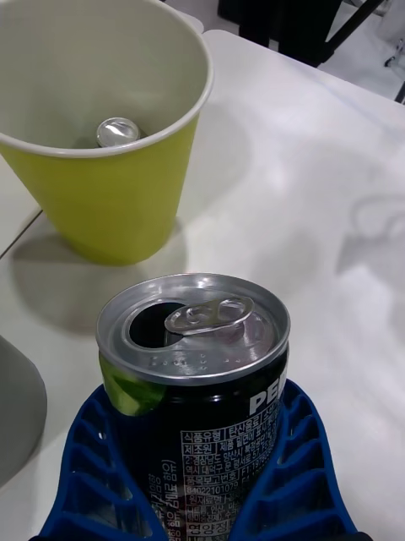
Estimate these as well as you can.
The depth of the green bin at (102,127) is 37.3 cm.
Relative to the camera, the spot at (105,129) sits at a depth of 37.3 cm.
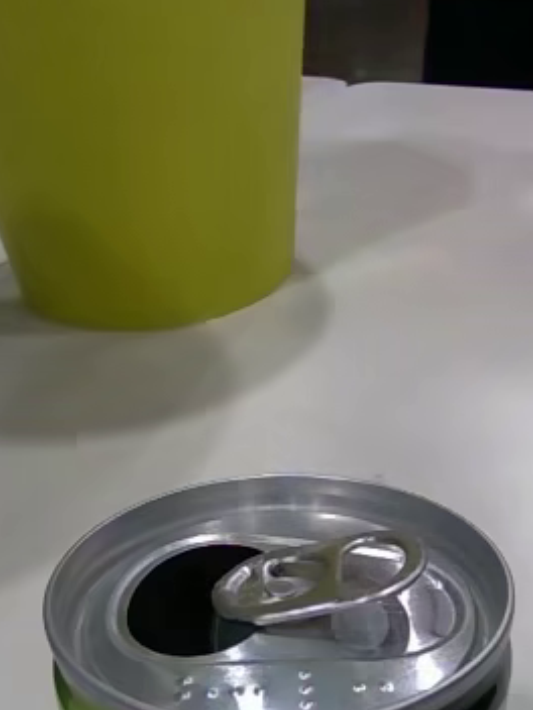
The depth of the spot at (5,583) is 25.7 cm.
Relative to the camera, the spot at (156,438) sits at a depth of 32.6 cm.
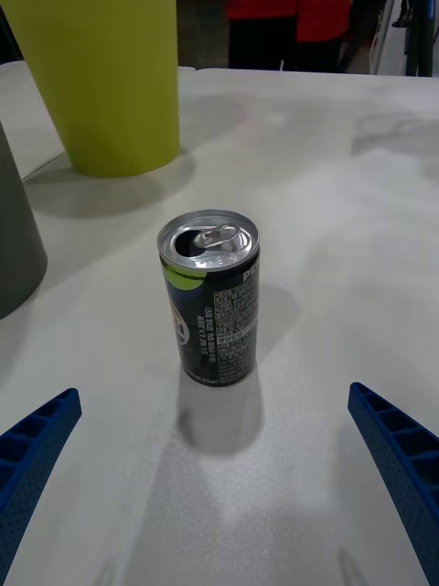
The depth of the spot at (54,385) is 24.7 cm.
Relative to the camera, the spot at (256,216) sits at a depth of 38.6 cm.
